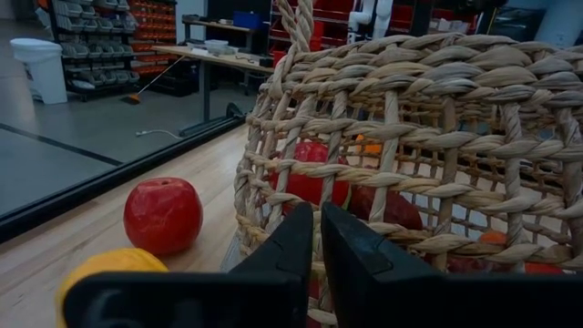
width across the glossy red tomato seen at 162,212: 7.8 cm
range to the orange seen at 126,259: 20.9 cm
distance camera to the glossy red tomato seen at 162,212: 29.7 cm
